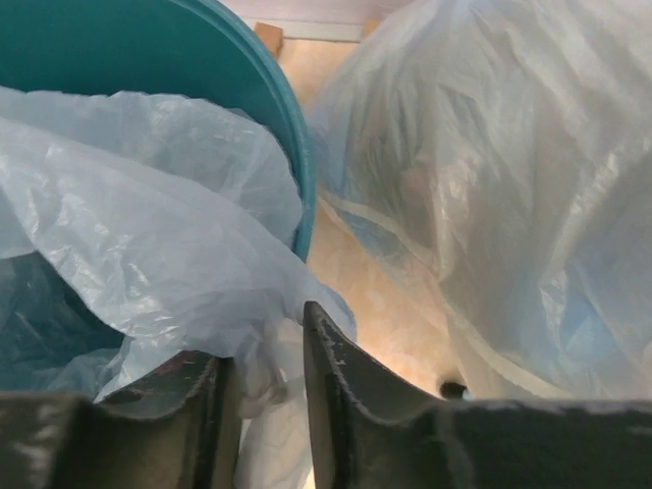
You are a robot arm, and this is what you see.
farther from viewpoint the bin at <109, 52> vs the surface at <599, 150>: The bin at <109, 52>.
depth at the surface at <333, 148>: 347 mm.
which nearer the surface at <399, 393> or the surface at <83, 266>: The surface at <399, 393>.
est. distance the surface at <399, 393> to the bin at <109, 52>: 271 mm.
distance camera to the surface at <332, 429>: 79 mm.
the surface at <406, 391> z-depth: 77 mm.
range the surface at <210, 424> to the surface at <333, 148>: 291 mm.
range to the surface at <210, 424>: 77 mm.
